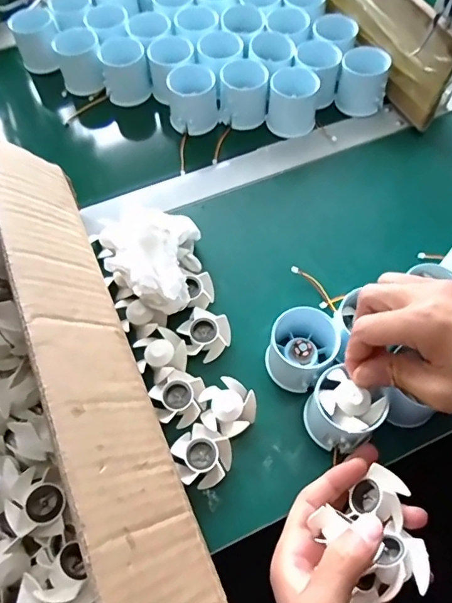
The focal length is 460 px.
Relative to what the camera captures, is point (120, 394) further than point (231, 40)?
No

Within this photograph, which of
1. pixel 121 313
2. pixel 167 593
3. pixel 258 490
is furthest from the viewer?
pixel 121 313

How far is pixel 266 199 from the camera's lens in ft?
1.595

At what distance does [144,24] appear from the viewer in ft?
1.813

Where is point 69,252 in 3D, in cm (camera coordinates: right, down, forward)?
(-11.8, -3.7, 34.9)

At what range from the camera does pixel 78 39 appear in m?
0.538

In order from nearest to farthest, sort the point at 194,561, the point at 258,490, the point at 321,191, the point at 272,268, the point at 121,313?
1. the point at 194,561
2. the point at 258,490
3. the point at 121,313
4. the point at 272,268
5. the point at 321,191

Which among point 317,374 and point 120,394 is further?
point 317,374

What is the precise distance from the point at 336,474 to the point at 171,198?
1.001ft

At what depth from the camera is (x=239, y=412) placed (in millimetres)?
359

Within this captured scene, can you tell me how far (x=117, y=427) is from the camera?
28.2cm

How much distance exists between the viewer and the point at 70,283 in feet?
1.080

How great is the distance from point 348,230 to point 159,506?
0.317 meters

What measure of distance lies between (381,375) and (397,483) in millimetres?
71

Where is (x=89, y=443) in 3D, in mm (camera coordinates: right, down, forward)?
(-77, 79, 259)

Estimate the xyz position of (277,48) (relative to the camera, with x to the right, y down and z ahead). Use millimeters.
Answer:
(60, -293, 534)

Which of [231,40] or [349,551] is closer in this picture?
[349,551]

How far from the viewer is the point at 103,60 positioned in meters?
0.523

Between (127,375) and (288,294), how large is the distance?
0.175 m

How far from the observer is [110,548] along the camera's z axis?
231 mm

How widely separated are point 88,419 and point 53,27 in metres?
0.521

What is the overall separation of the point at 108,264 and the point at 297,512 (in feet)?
0.817

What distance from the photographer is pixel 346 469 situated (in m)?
0.314
